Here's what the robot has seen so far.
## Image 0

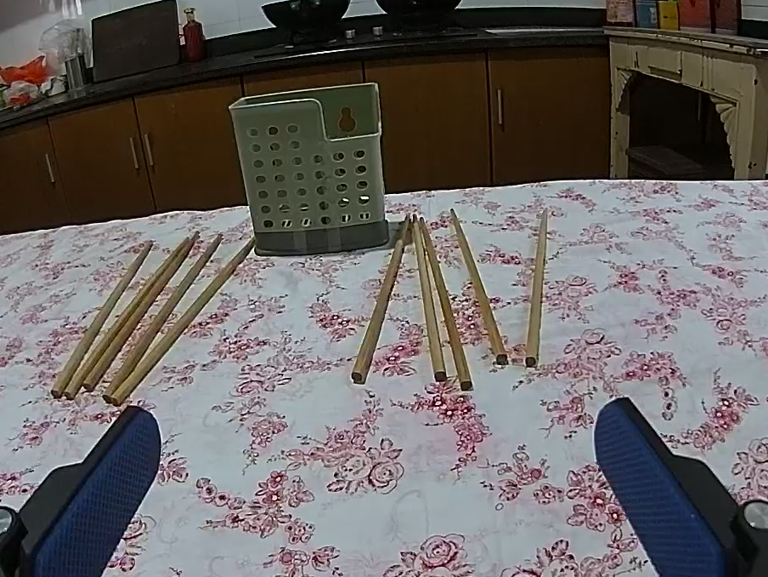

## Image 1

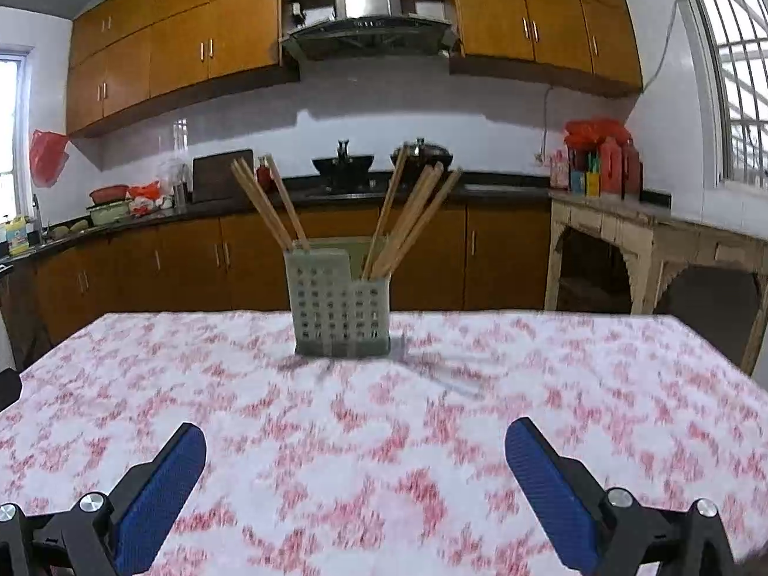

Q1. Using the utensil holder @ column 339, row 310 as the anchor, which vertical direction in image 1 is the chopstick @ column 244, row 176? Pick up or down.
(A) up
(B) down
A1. A

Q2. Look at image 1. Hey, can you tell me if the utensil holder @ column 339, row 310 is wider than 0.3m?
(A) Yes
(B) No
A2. B

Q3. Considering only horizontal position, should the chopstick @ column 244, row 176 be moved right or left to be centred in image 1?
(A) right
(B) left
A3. A

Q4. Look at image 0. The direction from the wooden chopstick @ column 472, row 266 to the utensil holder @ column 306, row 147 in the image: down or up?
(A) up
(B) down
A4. A

